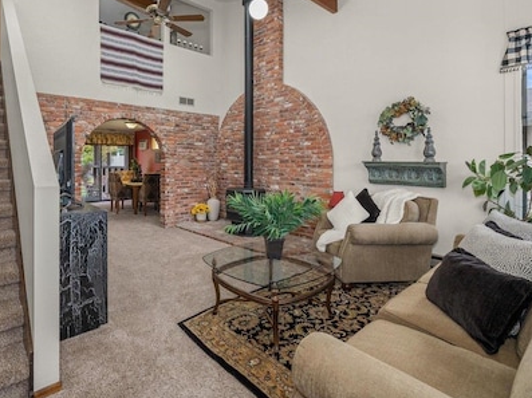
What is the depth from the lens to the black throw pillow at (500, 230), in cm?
201.4
